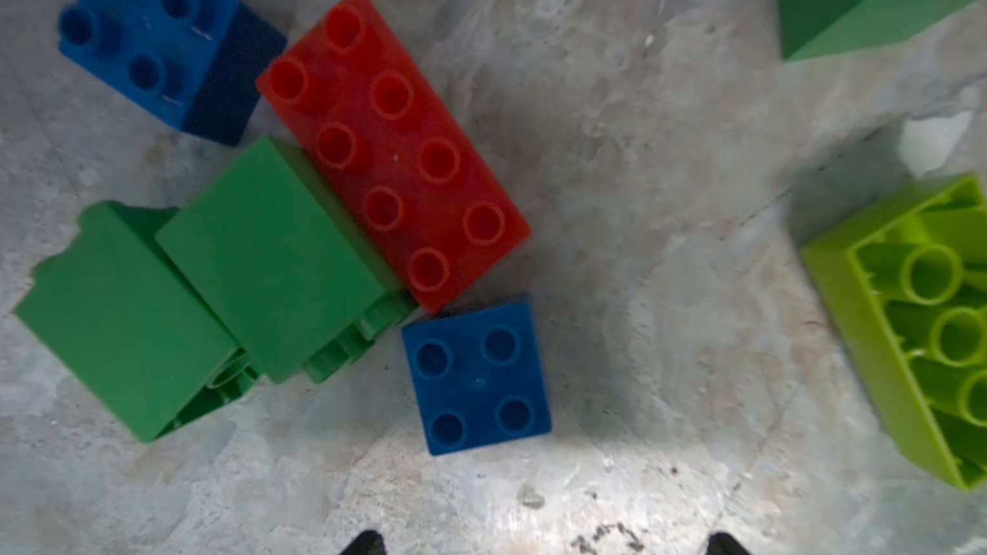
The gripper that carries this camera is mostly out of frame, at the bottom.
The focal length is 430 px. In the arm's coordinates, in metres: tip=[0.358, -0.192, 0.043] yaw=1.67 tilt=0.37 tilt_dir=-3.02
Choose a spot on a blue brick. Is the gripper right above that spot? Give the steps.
Blue brick: at (154, 29)
Where the gripper would land: (545, 469)
Offset right in the picture ≈ -0.088 m
Offset up in the picture ≈ 0.107 m
Picture right, in the arm's axes = (cos(yaw), sin(yaw)) = (cos(1.67), sin(1.67)) = (-0.099, 0.995)
Picture up, in the arm's axes = (-sin(yaw), cos(yaw)) = (-0.995, -0.099)
Move = offset right × picture right + offset up × picture up = -0.088 × (-0.099, 0.995) + 0.107 × (-0.995, -0.099) = (-0.098, -0.098) m
Target = tip + move = (0.358, -0.192) + (-0.098, -0.098) = (0.260, -0.290) m
Distance to move = √((-0.098)² + (-0.098)²) = 0.139 m
Lined up (within 0.02 m)? 0.139 ≥ 0.02, so no
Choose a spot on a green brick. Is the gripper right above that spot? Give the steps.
Green brick: at (914, 273)
Where the gripper would land: (545, 469)
Offset right in the picture ≈ 0.091 m
Offset up in the picture ≈ 0.054 m
Picture right, in the arm's axes = (cos(yaw), sin(yaw)) = (cos(1.67), sin(1.67)) = (-0.099, 0.995)
Picture up, in the arm's axes = (-sin(yaw), cos(yaw)) = (-0.995, -0.099)
Move = offset right × picture right + offset up × picture up = 0.091 × (-0.099, 0.995) + 0.054 × (-0.995, -0.099) = (-0.063, 0.085) m
Target = tip + move = (0.358, -0.192) + (-0.063, 0.085) = (0.295, -0.107) m
Distance to move = √((-0.063)² + 0.085²) = 0.106 m
Lined up (within 0.02 m)? 0.106 ≥ 0.02, so no
